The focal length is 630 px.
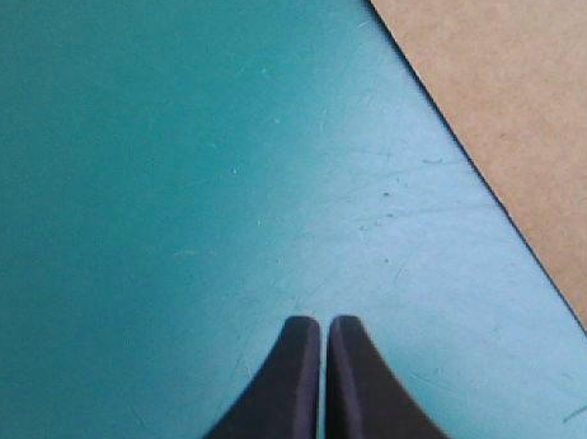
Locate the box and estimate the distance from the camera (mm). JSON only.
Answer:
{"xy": [571, 99], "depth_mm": 217}

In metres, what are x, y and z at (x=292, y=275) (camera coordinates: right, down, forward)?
(0.000, 0.020, 0.223)

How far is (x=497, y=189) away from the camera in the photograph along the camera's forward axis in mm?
221

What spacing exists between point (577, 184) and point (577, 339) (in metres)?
0.052

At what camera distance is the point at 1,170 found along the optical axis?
0.245 m

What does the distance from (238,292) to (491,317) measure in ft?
0.286

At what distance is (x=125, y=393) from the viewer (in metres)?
0.221

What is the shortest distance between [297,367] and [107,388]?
5.73 inches

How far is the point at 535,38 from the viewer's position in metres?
0.220

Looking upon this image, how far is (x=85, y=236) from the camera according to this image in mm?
236

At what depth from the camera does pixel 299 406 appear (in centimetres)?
8.6

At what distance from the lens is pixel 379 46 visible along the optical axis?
23.6 centimetres

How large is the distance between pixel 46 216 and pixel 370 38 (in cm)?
13.9

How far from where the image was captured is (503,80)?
0.222 meters

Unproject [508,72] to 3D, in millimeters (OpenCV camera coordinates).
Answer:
(77, -53, 221)
